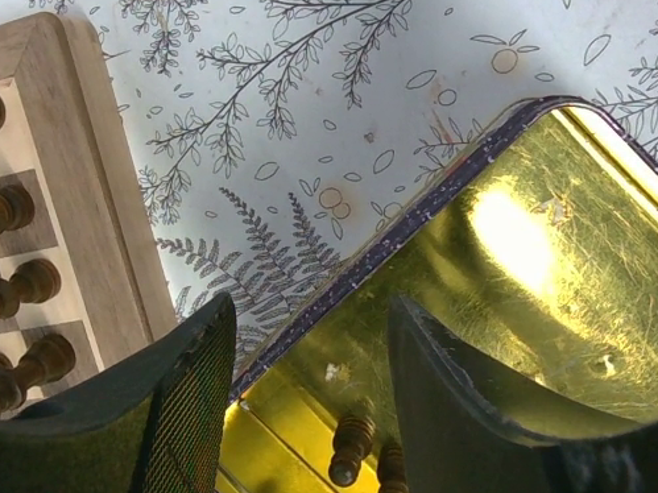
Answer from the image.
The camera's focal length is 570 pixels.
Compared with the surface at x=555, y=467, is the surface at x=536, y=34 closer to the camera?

no

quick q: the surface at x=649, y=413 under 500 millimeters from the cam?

yes

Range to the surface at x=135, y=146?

approx. 227 millimeters

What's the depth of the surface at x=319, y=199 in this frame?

approx. 219 millimeters

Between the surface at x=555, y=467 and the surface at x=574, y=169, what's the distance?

approx. 168 millimeters

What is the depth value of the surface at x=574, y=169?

approx. 196 millimeters

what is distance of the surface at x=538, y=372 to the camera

approx. 215 millimeters

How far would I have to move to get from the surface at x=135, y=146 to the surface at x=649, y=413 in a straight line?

approx. 221 millimeters

